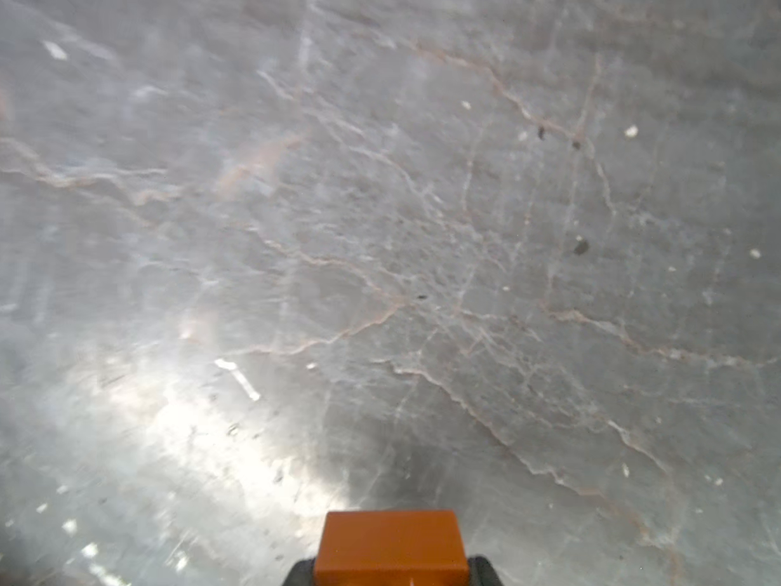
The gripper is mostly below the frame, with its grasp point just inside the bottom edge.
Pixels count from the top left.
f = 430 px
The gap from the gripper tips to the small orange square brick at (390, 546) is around 1.0 cm.
